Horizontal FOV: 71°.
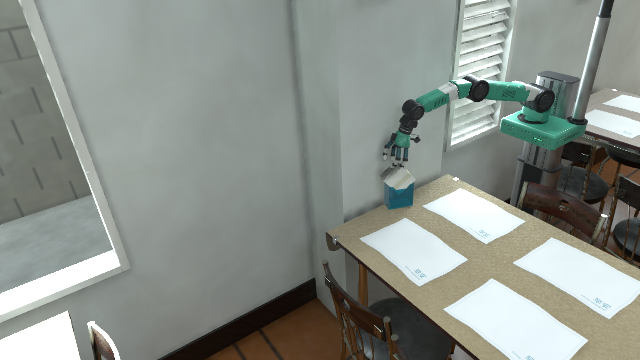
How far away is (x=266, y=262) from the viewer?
2325 mm

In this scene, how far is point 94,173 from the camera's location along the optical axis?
1.634 m

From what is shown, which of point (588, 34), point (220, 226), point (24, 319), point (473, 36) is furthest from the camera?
point (588, 34)

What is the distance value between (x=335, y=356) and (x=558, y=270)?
117.2cm

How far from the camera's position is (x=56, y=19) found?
1393mm

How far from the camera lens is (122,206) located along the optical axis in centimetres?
175.8

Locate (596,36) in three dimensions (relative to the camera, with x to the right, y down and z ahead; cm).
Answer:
(116.9, -60.7, 189.0)

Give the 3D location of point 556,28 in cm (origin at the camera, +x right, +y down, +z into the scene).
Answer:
(140.4, -89.9, 265.4)

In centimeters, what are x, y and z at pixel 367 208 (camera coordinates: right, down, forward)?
(22.7, 13.6, 213.2)

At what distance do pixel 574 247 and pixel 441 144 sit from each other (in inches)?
30.18

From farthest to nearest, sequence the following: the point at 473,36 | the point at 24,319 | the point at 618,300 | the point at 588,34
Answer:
the point at 588,34
the point at 473,36
the point at 24,319
the point at 618,300

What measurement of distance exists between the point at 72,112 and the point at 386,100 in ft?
3.932

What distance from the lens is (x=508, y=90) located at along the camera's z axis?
6.465 feet

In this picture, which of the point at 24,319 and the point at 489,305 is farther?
the point at 24,319

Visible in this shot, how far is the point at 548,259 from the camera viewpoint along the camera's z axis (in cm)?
174.2

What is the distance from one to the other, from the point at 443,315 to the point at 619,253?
1.962 m

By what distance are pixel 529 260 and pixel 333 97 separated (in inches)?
39.38

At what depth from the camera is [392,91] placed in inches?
75.44

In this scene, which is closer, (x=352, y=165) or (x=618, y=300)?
(x=618, y=300)

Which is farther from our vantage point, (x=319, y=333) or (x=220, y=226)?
(x=319, y=333)

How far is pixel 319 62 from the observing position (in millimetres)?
1792

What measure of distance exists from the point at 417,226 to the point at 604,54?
2220mm

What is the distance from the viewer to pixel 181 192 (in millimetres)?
1881
